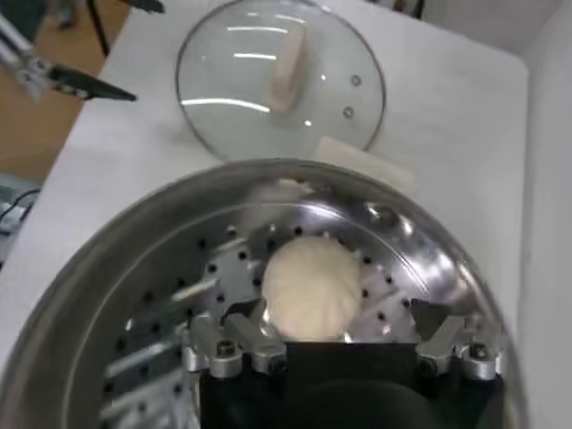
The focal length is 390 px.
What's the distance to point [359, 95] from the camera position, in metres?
Around 0.540 m.
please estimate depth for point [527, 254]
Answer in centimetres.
49.7 cm or so.
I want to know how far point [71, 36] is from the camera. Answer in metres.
Point [71, 36] sits about 1.383 m away.
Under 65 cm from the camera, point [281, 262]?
Yes.
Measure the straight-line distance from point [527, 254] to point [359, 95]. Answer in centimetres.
The distance is about 32.0 cm.
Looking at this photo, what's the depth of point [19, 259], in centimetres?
Depth: 43.3 cm.
